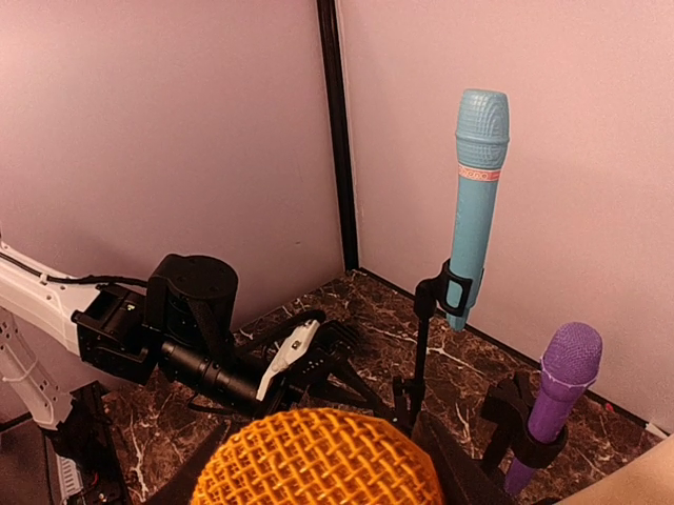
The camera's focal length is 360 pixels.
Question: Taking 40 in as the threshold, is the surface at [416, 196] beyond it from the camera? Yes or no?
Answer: No

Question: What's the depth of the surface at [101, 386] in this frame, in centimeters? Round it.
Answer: It's 64 cm away.

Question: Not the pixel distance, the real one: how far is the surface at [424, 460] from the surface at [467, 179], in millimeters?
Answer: Straight line: 245 mm.

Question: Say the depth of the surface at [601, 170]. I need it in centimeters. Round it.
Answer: Looks like 41 cm.

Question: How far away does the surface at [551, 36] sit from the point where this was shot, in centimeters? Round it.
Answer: Approximately 39 cm.

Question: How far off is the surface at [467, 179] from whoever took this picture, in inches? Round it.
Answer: The surface at [467, 179] sits about 11 in away.

